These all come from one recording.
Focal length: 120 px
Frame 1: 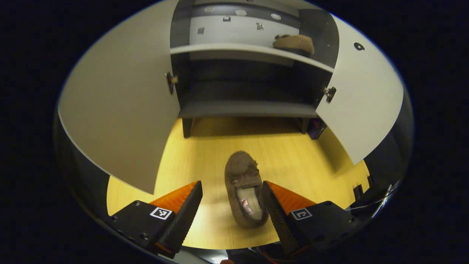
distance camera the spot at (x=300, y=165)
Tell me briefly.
I'd say 302 millimeters.
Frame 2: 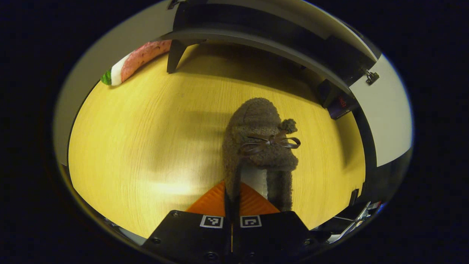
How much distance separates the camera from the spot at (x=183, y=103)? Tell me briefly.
It's roughly 182 millimeters from the lens.
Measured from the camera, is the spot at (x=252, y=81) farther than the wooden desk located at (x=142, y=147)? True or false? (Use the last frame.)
True.
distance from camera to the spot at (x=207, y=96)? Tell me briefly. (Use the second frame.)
197 millimeters, roughly.
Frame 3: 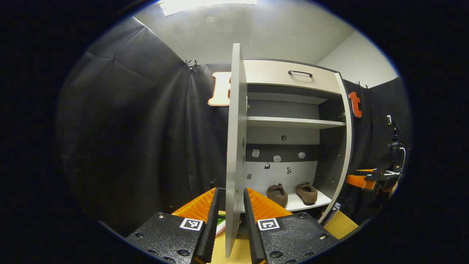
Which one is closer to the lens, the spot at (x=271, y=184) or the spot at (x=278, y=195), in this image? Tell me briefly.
The spot at (x=278, y=195) is the nearer one.
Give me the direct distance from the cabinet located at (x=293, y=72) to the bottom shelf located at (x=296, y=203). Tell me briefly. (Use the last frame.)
Around 678 millimeters, point to point.
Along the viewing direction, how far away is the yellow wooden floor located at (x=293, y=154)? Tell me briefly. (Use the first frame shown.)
Roughly 326 millimeters from the viewpoint.
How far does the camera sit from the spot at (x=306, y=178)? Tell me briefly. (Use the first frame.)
That's 274 millimeters.
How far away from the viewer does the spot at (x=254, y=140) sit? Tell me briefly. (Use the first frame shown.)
Looks like 354 millimeters.
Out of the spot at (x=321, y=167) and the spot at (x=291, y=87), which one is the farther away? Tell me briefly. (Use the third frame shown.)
The spot at (x=321, y=167), I'd say.
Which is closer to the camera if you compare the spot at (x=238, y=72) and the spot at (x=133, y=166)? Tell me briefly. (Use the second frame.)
The nearer one is the spot at (x=133, y=166).
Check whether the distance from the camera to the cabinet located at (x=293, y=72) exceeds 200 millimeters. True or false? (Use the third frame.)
True.
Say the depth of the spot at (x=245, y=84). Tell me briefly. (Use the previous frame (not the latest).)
Estimated at 228 millimeters.
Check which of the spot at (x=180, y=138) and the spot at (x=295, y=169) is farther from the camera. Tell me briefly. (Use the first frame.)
The spot at (x=180, y=138), I'd say.
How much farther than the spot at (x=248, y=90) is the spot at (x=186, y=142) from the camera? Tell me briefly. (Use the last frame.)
Just about 252 millimeters.
